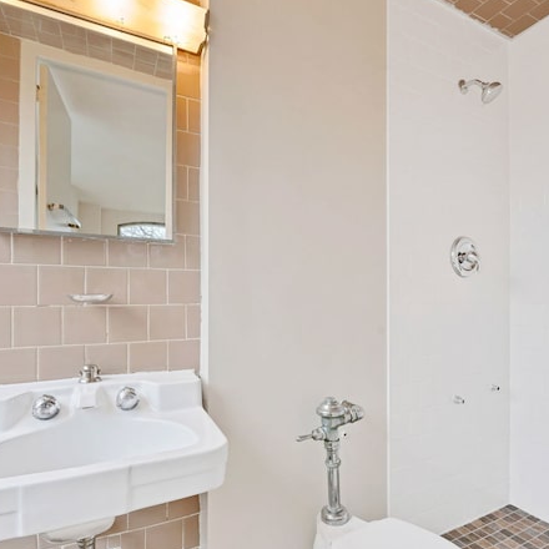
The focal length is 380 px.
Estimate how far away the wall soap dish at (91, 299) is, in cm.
103.9
